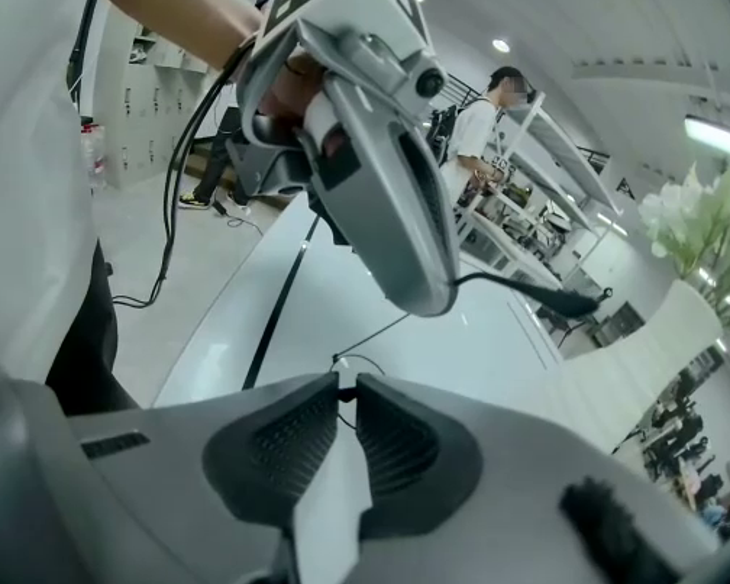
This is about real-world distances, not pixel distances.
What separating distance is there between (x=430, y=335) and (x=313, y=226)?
20.9 centimetres

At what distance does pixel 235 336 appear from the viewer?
0.14 metres

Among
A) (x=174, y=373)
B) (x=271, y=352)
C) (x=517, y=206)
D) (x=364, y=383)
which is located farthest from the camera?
(x=517, y=206)

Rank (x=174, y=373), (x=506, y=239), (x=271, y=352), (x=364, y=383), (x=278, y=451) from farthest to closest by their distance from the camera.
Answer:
1. (x=506, y=239)
2. (x=271, y=352)
3. (x=174, y=373)
4. (x=364, y=383)
5. (x=278, y=451)

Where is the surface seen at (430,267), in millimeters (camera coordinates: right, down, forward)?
(30, -11, 96)

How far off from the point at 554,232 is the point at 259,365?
2.99 metres

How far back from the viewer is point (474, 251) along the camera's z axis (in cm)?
296.2

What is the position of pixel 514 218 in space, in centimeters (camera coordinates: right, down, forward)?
(175.8, -81.2, 217.0)

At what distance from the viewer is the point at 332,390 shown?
8.3cm

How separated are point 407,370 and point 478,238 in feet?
10.24

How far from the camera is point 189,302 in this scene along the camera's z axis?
90.1 cm

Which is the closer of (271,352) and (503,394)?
(271,352)

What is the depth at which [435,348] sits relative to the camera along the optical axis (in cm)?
23.1

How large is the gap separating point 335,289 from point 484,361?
203 mm

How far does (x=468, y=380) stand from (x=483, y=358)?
5.4 centimetres

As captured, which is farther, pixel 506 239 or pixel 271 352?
pixel 506 239

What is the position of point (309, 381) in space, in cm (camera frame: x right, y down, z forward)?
(-2.1, 3.5, 8.0)

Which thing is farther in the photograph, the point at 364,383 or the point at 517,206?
the point at 517,206

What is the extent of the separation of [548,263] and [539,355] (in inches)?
115.07

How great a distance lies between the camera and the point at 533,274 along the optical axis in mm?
1283

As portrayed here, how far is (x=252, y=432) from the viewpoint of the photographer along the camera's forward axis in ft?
0.14

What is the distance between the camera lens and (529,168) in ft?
5.34

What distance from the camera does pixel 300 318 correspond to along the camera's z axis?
0.18 meters
